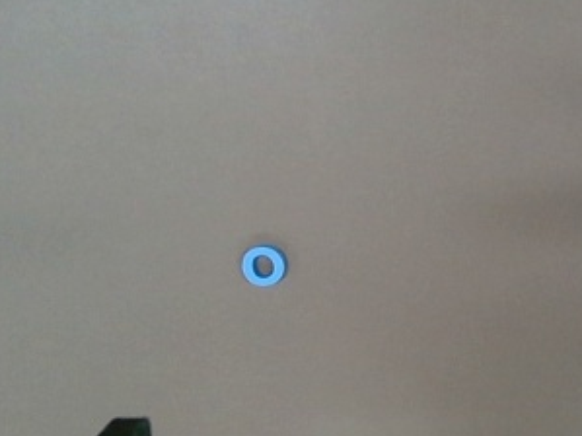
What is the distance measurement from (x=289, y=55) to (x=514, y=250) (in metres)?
0.226

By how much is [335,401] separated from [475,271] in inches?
6.26

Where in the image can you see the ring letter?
(265, 267)

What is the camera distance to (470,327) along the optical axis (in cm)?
59.1

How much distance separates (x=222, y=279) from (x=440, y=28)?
0.848 ft

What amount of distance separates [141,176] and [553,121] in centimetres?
31.7

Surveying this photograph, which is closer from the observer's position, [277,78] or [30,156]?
[277,78]

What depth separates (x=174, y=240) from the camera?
0.615 metres

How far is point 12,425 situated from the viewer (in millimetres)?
683

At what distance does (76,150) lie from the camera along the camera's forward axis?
0.609 meters

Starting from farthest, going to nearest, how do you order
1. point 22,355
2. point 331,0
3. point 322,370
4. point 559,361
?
1. point 22,355
2. point 322,370
3. point 559,361
4. point 331,0

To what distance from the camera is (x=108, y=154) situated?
1.988 feet

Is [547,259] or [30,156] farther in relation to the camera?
[30,156]

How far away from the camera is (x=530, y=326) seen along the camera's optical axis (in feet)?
1.907

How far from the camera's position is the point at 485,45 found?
0.532m

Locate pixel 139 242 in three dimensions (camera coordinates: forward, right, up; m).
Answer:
(0.620, -0.115, -0.018)

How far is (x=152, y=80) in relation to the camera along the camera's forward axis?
1.916 ft

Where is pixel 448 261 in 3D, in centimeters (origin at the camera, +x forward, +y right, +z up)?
(57.9, 12.3, -3.4)
